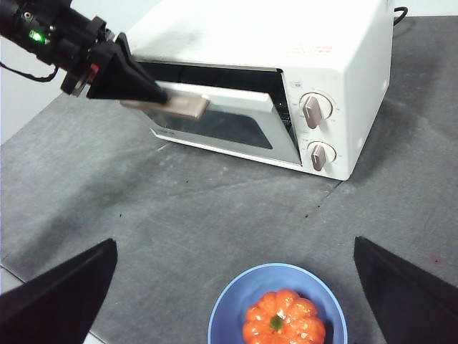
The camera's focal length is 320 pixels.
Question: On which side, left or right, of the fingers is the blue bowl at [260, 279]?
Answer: right

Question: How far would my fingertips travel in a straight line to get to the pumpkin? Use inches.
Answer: 9

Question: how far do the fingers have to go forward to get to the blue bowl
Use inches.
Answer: 8

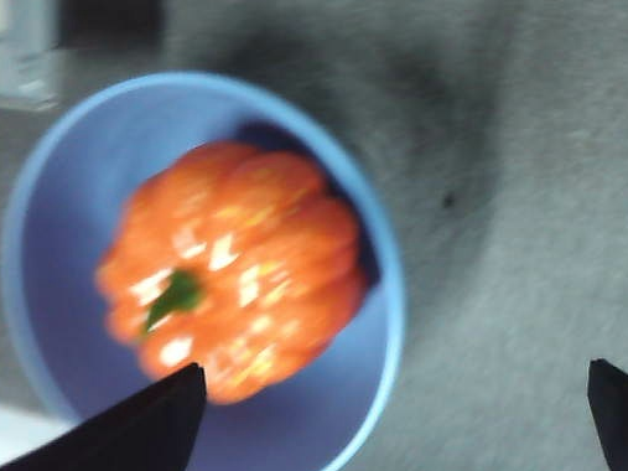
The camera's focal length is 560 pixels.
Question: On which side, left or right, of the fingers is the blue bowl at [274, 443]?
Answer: left

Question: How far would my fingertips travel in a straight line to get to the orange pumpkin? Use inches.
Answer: 3

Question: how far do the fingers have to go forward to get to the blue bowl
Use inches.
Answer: 2

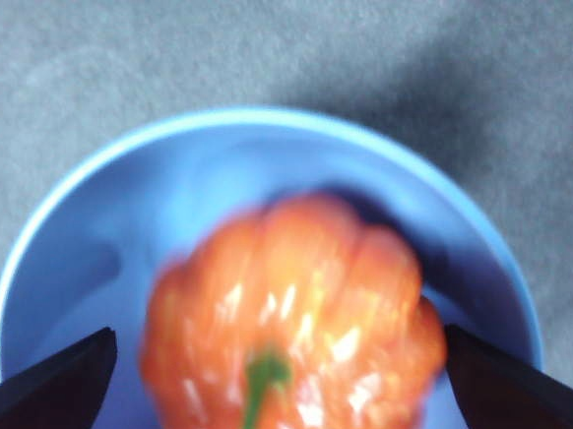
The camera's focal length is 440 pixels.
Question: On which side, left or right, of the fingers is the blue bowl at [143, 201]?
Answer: left

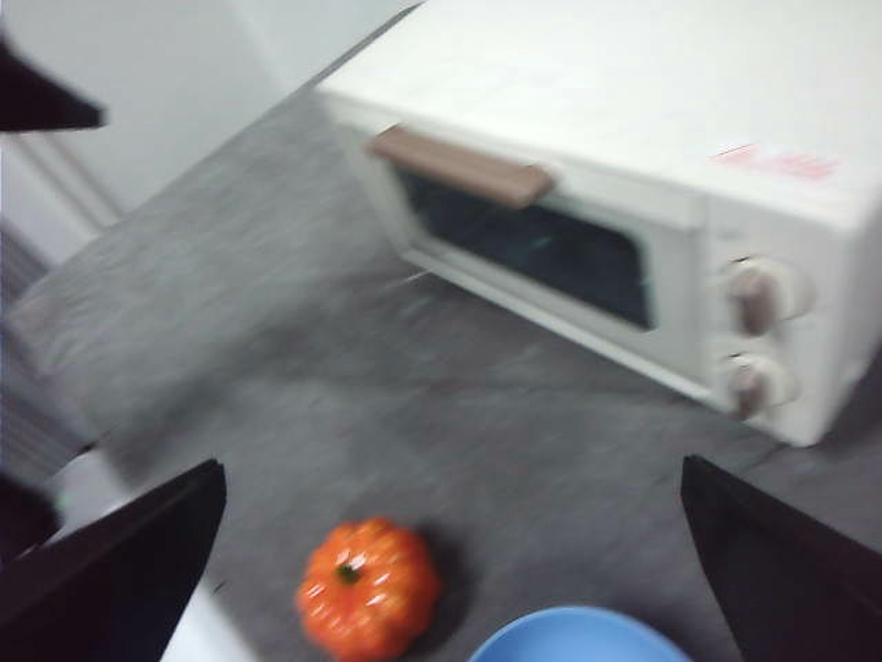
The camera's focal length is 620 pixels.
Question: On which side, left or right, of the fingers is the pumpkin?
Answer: left

